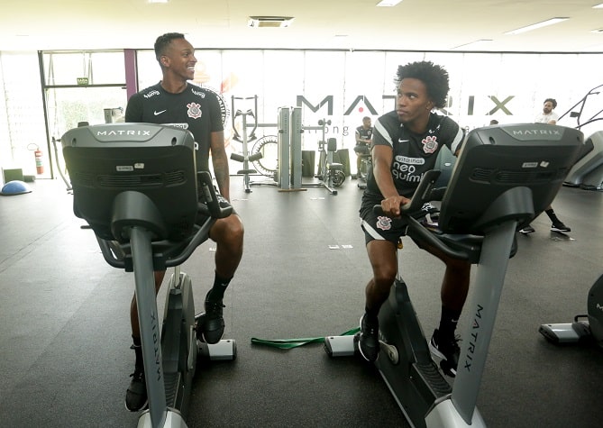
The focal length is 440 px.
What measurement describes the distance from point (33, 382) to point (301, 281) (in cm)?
192

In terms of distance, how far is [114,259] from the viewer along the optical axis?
1.49 m

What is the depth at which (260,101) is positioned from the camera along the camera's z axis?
10.4 m

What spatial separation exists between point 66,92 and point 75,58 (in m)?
0.79

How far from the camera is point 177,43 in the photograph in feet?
7.09

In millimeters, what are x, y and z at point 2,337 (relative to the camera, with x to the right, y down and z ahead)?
(-1776, 733, 2617)

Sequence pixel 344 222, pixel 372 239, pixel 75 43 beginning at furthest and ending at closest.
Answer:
pixel 75 43
pixel 344 222
pixel 372 239

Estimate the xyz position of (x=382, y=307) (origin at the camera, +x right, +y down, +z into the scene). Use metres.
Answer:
(0.40, 0.47, 2.20)

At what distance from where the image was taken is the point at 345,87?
34.6ft

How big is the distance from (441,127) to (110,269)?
3.00 m

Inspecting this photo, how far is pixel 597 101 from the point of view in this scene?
11.8 m

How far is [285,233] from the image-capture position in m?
5.00

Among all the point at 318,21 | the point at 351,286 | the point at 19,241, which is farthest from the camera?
the point at 318,21

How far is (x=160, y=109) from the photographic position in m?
2.14

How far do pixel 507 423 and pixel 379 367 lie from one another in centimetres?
60

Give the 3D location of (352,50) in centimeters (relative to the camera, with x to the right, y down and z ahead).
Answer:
(118, -377, 1015)

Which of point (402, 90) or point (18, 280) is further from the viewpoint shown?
point (18, 280)

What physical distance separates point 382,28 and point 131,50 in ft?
18.2

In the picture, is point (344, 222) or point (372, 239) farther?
point (344, 222)

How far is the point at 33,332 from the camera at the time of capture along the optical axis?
267cm

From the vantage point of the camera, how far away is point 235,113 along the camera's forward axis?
8094 millimetres

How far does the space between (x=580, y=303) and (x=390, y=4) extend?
4.51m

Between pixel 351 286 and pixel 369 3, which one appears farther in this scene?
pixel 369 3
